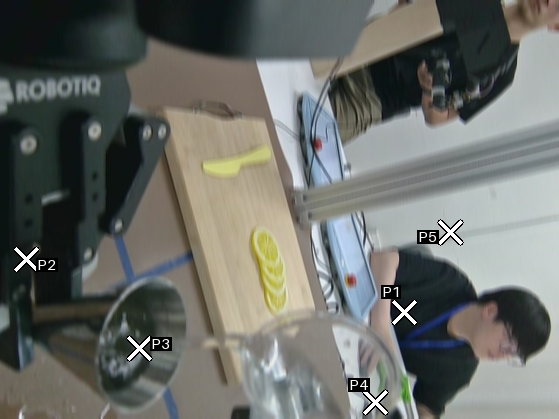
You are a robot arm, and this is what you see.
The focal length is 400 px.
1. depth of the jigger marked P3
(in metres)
0.16 metres
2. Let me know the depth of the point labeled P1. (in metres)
1.43 metres
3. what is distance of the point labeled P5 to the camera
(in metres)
2.46 metres
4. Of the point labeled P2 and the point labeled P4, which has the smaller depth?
The point labeled P4
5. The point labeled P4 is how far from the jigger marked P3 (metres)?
0.10 metres
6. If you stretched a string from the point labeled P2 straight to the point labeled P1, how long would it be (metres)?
1.43 metres
